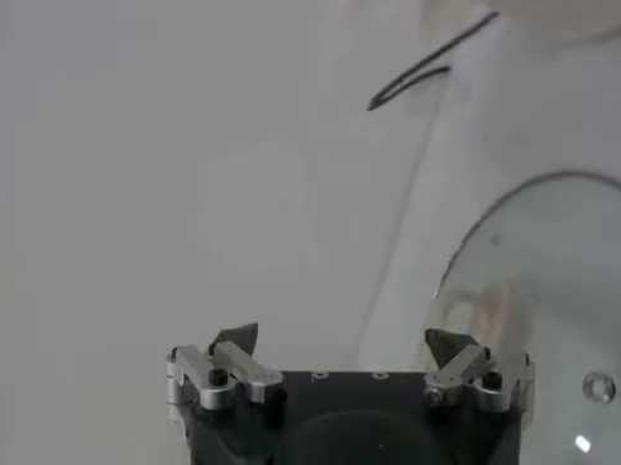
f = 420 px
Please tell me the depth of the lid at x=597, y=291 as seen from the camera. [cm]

around 23.9 cm

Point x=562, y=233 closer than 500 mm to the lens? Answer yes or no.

yes

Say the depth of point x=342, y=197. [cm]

around 61.0 cm

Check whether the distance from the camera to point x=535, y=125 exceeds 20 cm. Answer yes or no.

yes

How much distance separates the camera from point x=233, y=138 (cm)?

around 57.8 cm

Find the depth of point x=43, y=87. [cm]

around 53.9 cm

